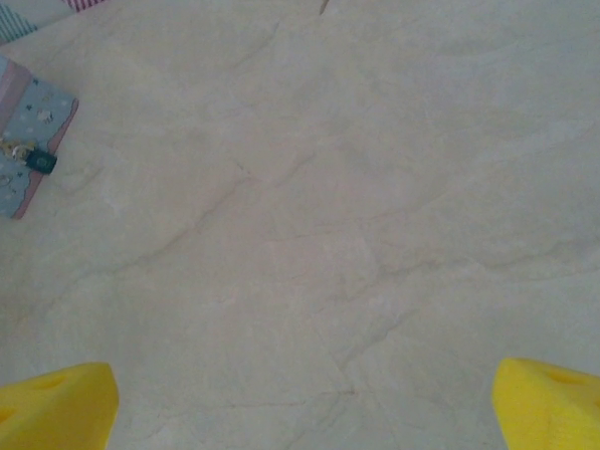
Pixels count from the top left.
Q: 70 cm: is the point at x=363, y=228 farther than that from the camera?
1. Yes
2. No
A: 2. No
Q: Depth of the point at x=375, y=64 from the viewer?
1. 47.0 cm
2. 19.9 cm
3. 30.6 cm
A: 3. 30.6 cm
Q: How long would a straight line from the point at x=493, y=15 to the point at x=188, y=212 be?
1. 28.4 cm
2. 61.1 cm
A: 1. 28.4 cm
Q: Which is closer to where the photo was taken from, the point at x=77, y=422 or the point at x=493, y=15?
1. the point at x=493, y=15
2. the point at x=77, y=422
A: 2. the point at x=77, y=422
Q: At what distance from the camera does the point at x=188, y=212 appear?
1. 75.2 cm
2. 17.2 cm
3. 35.9 cm
4. 8.2 cm
A: 3. 35.9 cm
Q: Estimate the distance from the camera to the point at x=147, y=348.
1. 7.5 cm
2. 34.5 cm
3. 73.9 cm
4. 16.1 cm
A: 2. 34.5 cm
